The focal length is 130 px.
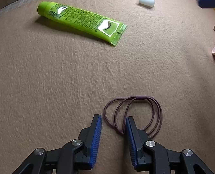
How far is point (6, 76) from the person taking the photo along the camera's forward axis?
0.143 meters

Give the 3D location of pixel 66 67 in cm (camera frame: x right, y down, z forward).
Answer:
(-5.1, -2.4, 14.9)

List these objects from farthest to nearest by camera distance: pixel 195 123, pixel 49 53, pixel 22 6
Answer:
1. pixel 22 6
2. pixel 49 53
3. pixel 195 123

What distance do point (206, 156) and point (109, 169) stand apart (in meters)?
0.130

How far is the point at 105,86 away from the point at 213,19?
34.6 centimetres

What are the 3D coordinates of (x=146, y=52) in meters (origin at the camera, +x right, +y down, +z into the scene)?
(0.052, -0.046, 0.159)

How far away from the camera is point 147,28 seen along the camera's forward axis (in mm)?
176

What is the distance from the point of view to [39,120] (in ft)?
0.414

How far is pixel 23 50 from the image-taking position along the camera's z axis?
6.21 inches

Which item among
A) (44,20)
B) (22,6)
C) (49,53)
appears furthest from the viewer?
(22,6)

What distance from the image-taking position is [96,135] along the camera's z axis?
3.71 inches

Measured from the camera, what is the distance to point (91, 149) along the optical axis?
0.077m

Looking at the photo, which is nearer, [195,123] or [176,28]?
[195,123]

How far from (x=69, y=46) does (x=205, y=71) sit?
0.208m

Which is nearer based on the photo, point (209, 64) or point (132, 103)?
point (132, 103)

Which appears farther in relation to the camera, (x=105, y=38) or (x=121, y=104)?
(x=105, y=38)

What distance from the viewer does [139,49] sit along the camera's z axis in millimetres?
161

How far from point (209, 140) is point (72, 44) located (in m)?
0.230

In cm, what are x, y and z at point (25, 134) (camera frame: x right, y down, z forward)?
(-9.7, 5.6, 11.9)

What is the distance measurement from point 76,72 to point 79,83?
0.015 m

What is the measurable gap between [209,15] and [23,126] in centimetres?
46.7

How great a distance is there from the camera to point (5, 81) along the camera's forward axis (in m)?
0.140

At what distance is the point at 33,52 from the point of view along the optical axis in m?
0.156
